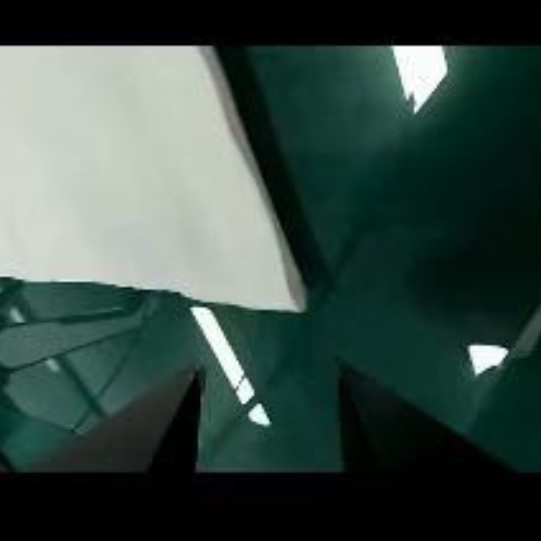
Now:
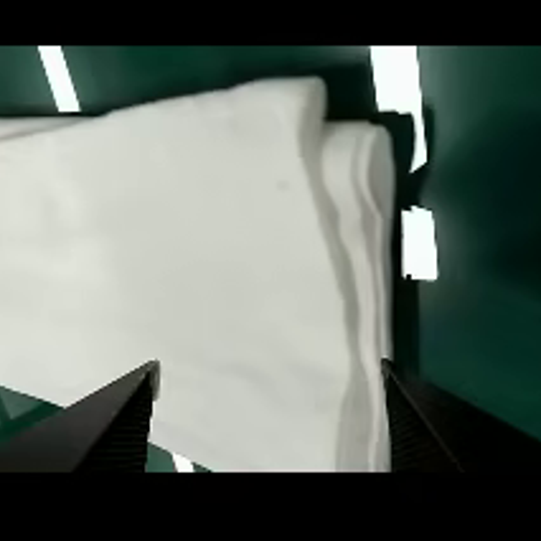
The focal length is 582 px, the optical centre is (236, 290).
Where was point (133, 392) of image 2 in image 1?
on the gripper
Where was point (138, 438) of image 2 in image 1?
on the gripper
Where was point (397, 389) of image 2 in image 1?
on the gripper
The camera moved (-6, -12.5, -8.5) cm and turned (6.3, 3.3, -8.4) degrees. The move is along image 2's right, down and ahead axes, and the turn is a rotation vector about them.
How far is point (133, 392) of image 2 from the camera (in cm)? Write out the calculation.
Match in image 1: it moves with the camera, so can't triangulate
Depth by eye ≈ 14.6 cm
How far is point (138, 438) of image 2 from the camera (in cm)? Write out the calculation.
Match in image 1: it moves with the camera, so can't triangulate
Depth by eye ≈ 15.3 cm
